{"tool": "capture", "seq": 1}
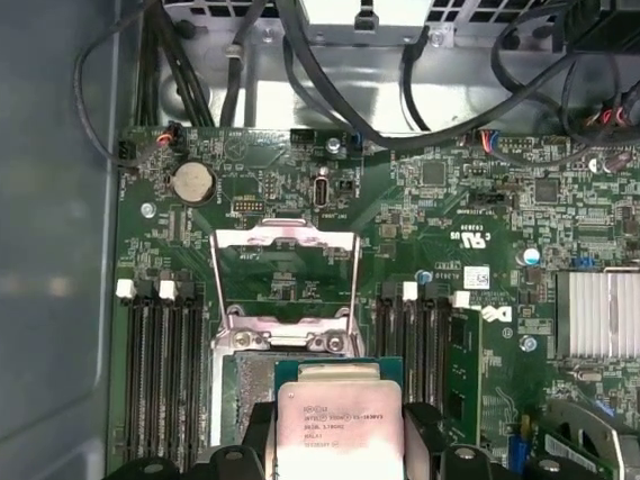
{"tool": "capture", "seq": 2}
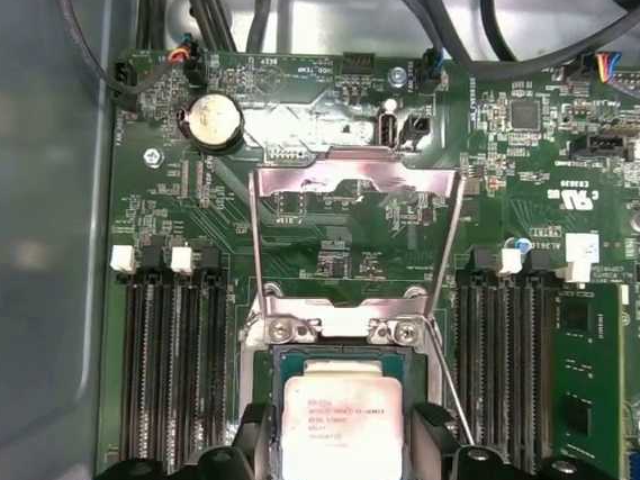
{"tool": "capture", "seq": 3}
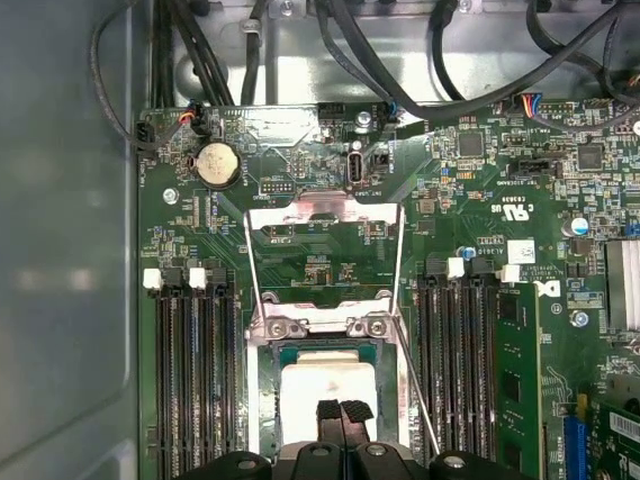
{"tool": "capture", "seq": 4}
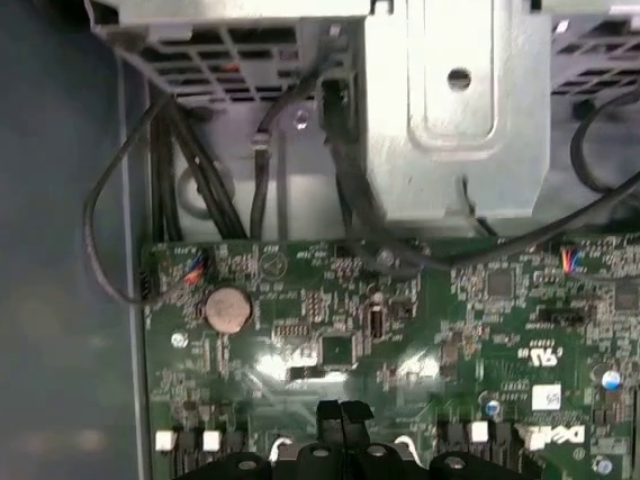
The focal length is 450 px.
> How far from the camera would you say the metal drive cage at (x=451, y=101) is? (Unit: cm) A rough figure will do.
12
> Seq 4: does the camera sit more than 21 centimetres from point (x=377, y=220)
no
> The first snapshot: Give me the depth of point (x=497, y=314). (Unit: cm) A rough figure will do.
22
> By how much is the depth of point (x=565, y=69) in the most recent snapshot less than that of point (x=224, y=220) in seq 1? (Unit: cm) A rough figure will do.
6
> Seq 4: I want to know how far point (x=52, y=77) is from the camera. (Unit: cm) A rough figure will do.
14
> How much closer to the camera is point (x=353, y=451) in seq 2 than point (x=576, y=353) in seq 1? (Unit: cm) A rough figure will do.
6
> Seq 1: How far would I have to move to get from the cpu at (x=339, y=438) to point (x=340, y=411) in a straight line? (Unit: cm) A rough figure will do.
1
